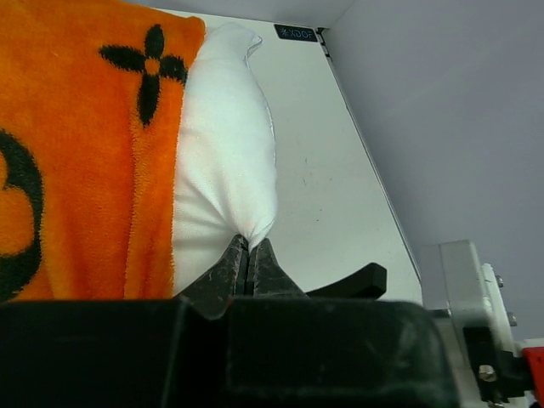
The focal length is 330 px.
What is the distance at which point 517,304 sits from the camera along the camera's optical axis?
59.3cm

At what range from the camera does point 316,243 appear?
0.537m

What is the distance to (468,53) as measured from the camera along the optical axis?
0.559 m

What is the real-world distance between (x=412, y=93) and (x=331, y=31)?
249 mm

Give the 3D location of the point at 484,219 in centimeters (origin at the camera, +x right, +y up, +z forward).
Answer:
(39.1, -2.9, 60.0)

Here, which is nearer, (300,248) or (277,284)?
(277,284)

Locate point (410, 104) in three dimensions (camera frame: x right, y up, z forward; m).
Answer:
(0.277, 0.197, 0.653)

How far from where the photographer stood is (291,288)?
8.8 cm

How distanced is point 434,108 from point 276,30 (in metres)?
0.343

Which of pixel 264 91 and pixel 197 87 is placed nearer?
pixel 197 87

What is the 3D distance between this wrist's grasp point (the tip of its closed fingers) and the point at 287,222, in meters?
0.372

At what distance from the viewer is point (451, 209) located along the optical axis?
0.640 meters

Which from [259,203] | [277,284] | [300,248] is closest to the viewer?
[277,284]

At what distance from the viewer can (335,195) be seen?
1.954 ft

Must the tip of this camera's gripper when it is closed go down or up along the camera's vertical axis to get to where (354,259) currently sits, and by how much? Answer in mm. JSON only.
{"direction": "down", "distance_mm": 79}

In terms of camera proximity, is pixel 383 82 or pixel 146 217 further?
pixel 383 82

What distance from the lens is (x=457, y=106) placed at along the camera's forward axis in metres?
0.589

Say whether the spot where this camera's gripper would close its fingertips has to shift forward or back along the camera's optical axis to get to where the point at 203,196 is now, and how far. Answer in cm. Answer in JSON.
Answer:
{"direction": "forward", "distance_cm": 3.2}

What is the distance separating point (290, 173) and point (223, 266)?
45.8 centimetres

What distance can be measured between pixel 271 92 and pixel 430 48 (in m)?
0.302

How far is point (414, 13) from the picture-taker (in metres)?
0.611

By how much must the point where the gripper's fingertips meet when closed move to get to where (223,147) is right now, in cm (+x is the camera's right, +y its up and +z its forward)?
(-2.0, 4.9, 3.9)

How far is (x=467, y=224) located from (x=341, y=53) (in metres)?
0.452

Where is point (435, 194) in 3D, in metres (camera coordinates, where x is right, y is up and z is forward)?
(0.330, 0.020, 0.657)

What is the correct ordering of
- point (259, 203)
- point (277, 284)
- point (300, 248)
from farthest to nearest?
point (300, 248) > point (259, 203) > point (277, 284)

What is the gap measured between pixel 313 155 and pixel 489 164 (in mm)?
305

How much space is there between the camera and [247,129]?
0.196 meters
